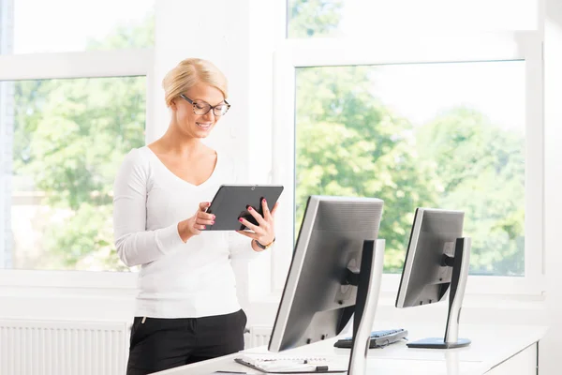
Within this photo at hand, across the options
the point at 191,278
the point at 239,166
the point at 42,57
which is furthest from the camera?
the point at 42,57

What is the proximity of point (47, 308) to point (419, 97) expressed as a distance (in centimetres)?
217

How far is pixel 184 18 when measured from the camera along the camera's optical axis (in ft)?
12.7

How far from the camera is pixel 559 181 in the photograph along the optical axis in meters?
3.57

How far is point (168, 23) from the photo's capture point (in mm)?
3895

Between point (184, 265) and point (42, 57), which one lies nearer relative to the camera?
point (184, 265)

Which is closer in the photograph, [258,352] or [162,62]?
[258,352]

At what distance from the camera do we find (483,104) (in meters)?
3.90

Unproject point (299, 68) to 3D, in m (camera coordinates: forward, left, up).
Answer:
(4.14, -0.09, 0.62)

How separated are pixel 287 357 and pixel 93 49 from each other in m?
2.67

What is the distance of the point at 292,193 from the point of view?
4.10 m

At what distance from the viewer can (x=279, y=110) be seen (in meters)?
4.09

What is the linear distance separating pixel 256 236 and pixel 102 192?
2101 mm

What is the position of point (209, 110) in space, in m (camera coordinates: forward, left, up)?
(2.50, 0.22, 0.24)

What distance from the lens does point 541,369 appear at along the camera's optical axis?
353cm

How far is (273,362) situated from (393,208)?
2.02 meters

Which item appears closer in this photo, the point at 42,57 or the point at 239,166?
the point at 239,166

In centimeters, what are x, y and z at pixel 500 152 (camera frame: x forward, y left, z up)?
(387, -107, 17)

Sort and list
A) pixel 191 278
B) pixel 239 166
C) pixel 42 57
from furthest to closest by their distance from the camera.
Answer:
pixel 42 57
pixel 239 166
pixel 191 278

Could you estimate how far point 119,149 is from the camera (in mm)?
4309

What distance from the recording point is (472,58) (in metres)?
3.88

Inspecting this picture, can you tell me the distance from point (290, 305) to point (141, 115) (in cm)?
276

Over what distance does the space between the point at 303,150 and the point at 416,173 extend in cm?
59
